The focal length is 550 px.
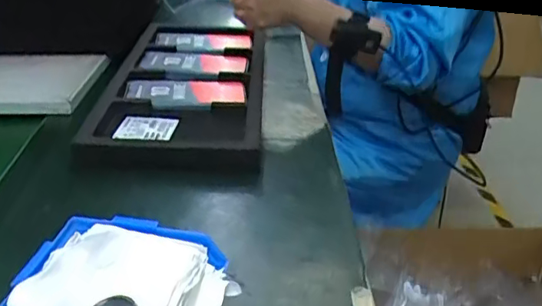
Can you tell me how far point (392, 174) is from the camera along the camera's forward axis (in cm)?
106.0

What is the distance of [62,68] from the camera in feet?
3.044

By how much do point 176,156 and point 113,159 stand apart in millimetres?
76

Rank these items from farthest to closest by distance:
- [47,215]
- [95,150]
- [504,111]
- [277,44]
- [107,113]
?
[504,111] → [277,44] → [107,113] → [95,150] → [47,215]

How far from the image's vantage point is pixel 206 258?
0.440 metres

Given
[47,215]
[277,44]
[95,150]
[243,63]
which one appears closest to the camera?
[47,215]

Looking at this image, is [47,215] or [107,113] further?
[107,113]

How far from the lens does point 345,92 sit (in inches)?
46.26

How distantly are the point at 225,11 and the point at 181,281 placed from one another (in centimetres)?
101.0

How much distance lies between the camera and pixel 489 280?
3.089ft

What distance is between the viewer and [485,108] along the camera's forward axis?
3.300ft

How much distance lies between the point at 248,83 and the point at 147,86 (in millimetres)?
159

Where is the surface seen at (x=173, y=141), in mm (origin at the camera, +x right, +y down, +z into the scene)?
(-121, -14, 684)

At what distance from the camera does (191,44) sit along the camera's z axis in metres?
1.072

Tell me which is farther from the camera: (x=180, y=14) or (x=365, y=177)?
(x=180, y=14)

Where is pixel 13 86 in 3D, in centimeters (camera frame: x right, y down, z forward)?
(-41.7, -10.7, 88.5)

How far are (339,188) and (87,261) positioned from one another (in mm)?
343

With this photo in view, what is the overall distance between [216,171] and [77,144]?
173 mm

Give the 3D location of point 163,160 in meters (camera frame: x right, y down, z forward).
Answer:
(-0.127, 0.009, 0.650)

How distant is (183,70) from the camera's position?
0.927 meters

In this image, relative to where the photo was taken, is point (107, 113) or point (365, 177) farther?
point (365, 177)

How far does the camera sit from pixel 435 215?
3.777ft

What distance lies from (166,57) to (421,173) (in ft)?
1.743
